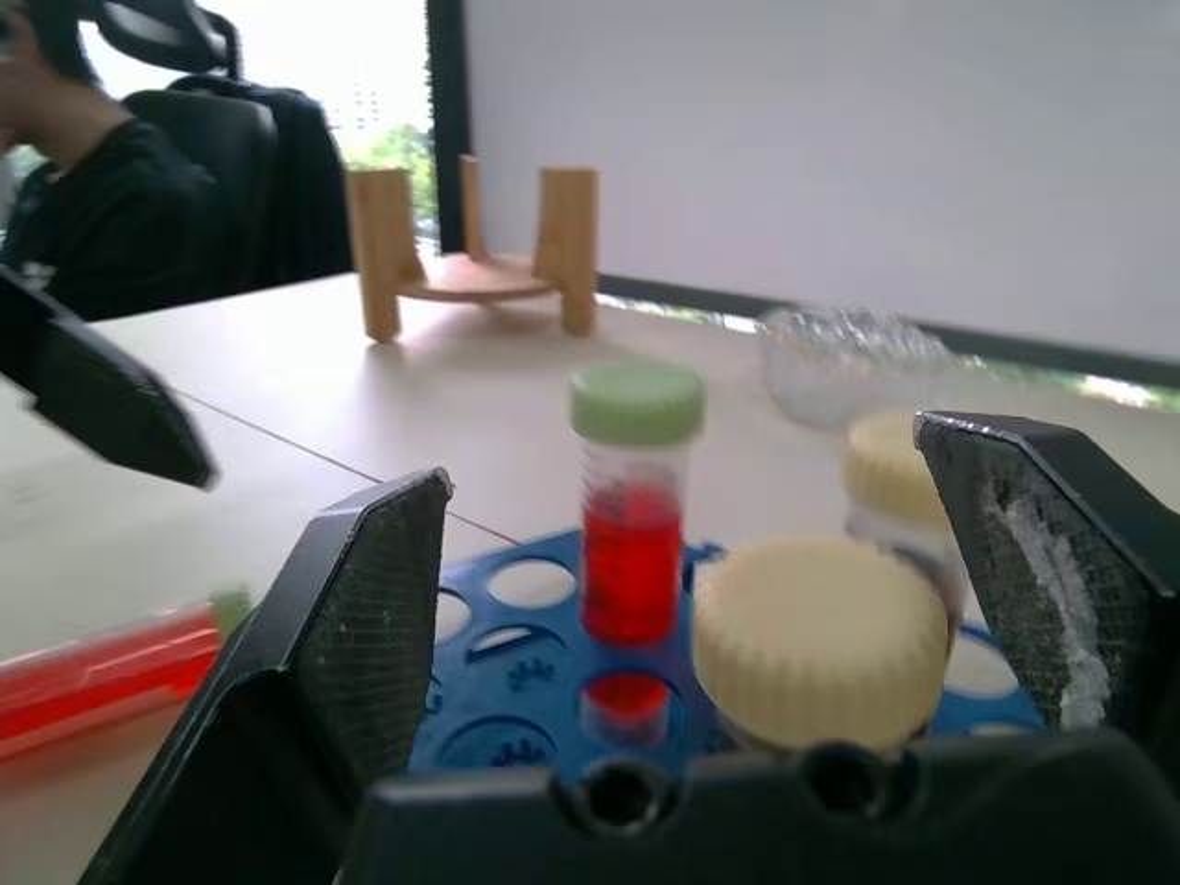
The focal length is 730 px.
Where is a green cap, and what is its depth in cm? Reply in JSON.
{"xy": [637, 404], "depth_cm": 15.7}
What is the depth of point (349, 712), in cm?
6.7
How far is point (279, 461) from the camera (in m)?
0.39
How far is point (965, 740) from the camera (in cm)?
5.3
